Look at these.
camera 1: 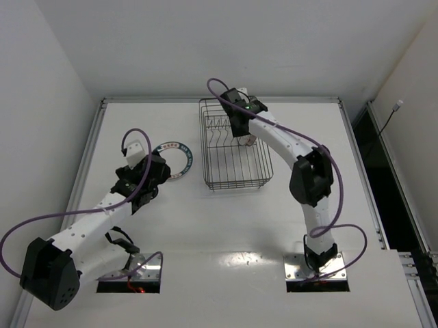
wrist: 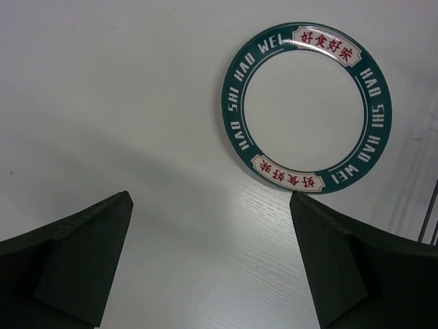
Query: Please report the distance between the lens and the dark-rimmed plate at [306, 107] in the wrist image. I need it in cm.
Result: 28.5 cm.
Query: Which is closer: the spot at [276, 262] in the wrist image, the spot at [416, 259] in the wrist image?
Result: The spot at [416, 259] in the wrist image.
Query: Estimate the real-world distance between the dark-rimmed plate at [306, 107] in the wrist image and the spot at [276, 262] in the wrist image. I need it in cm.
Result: 16.3 cm.
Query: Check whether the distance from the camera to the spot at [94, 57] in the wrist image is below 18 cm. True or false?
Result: False.
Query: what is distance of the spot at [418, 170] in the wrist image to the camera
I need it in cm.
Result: 29.2 cm.
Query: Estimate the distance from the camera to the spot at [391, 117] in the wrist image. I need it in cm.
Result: 27.8 cm.
